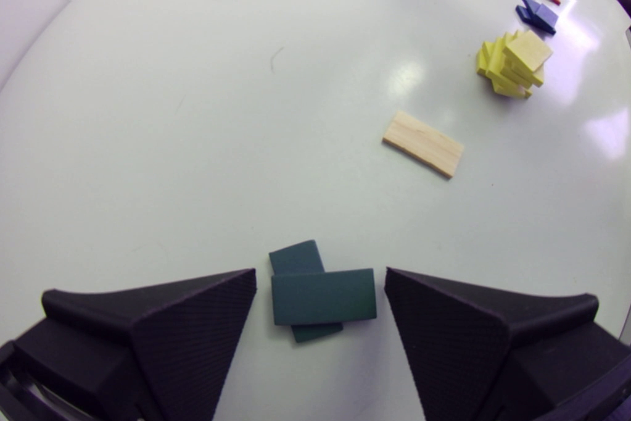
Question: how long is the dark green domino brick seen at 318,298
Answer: The maximum extent of the dark green domino brick seen at 318,298 is roughly 4.3 cm.

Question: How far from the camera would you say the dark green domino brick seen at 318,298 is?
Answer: The dark green domino brick seen at 318,298 lies at roughly 11.4 cm from the camera.

